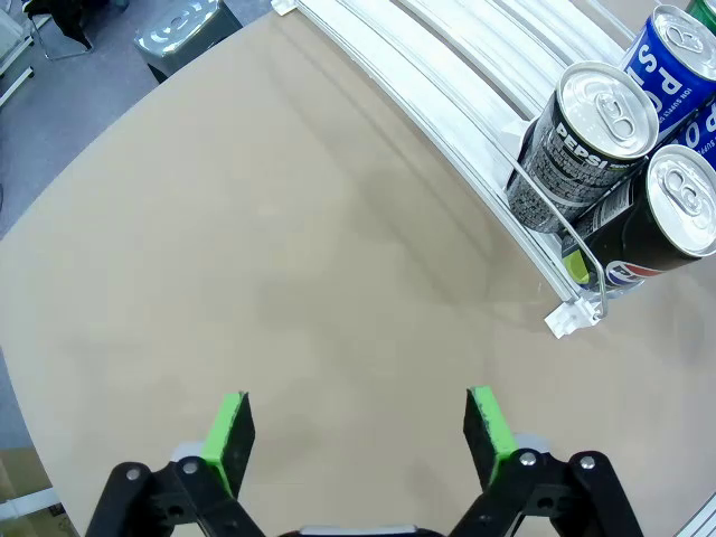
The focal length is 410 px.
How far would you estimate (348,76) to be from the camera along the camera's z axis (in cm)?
29.9

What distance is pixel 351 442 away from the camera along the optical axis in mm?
250

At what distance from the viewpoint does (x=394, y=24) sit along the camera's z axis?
0.30 m

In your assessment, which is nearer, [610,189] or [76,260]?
[610,189]

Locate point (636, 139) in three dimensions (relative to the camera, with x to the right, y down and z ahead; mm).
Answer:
(119, -57, 138)

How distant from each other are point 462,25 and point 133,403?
411 mm

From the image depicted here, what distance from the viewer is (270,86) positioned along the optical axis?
12.04 inches

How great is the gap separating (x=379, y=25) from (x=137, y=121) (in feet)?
0.78

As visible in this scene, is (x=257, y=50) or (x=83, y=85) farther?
(x=83, y=85)

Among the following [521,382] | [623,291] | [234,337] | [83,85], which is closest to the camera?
[623,291]

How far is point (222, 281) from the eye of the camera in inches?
11.04

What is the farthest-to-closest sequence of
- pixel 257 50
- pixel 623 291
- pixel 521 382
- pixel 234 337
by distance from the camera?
pixel 257 50
pixel 234 337
pixel 521 382
pixel 623 291

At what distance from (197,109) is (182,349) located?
0.664 feet

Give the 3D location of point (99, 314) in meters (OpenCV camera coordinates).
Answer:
(-0.219, 0.037, 0.289)

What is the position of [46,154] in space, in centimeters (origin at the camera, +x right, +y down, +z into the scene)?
(-145.6, -54.2, 141.6)

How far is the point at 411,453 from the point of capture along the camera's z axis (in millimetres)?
245

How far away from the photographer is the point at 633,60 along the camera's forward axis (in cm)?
15.7

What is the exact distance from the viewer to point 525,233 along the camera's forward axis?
249 millimetres

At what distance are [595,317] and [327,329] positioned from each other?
171 millimetres

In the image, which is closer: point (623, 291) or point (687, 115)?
point (687, 115)

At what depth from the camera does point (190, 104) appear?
314 millimetres

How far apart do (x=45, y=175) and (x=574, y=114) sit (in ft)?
6.55

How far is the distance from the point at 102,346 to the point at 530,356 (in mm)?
329
